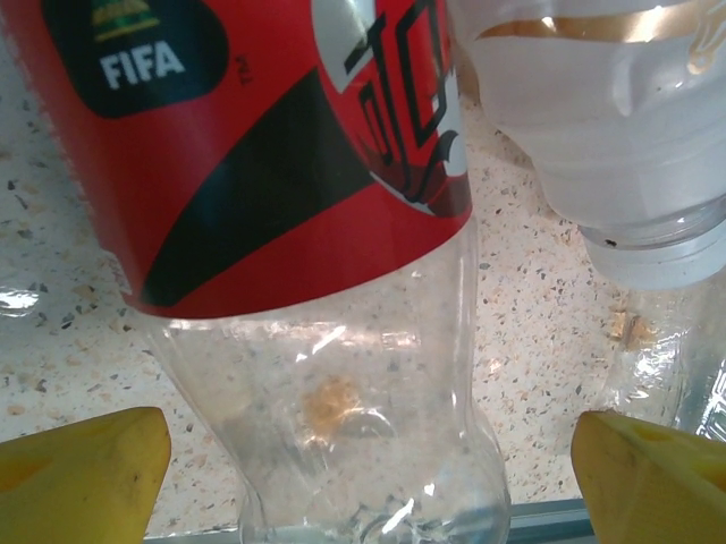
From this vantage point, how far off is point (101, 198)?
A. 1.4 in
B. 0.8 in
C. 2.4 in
C
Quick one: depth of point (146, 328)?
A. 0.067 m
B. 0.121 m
B
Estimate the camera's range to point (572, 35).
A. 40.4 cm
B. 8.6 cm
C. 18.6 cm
B
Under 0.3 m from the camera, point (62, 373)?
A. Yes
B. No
A
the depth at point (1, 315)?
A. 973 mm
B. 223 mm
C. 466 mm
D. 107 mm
D
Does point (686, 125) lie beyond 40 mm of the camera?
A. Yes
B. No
A
